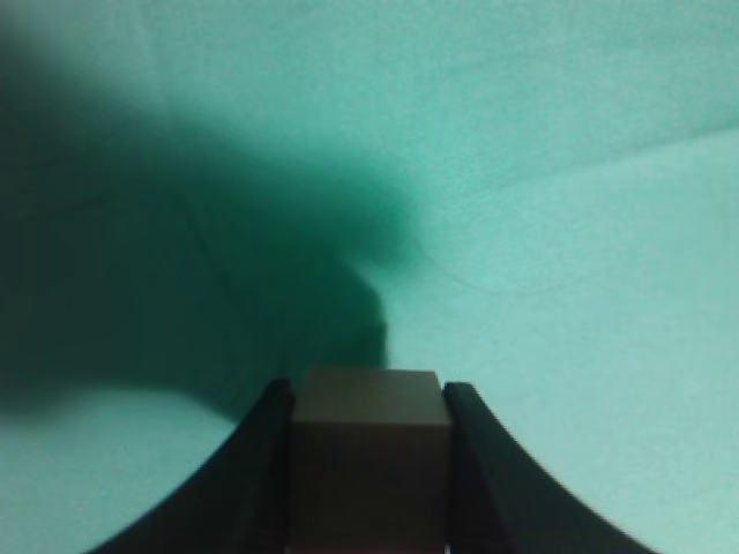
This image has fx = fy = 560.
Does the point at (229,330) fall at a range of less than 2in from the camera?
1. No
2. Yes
1. No
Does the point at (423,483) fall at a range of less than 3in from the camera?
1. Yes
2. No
2. No
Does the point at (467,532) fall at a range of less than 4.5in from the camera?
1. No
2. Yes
2. Yes
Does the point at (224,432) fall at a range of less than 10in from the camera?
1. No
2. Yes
2. Yes
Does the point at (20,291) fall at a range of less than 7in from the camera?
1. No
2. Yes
2. Yes
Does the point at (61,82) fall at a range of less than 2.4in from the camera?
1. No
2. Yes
1. No
